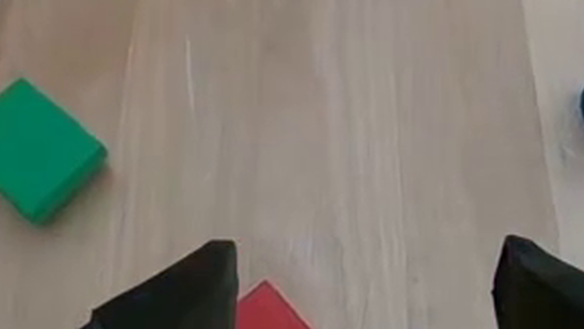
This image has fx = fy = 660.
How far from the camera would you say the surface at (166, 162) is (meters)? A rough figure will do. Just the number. 0.22
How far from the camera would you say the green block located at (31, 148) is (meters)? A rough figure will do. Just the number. 0.20
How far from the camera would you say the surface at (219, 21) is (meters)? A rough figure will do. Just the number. 0.24
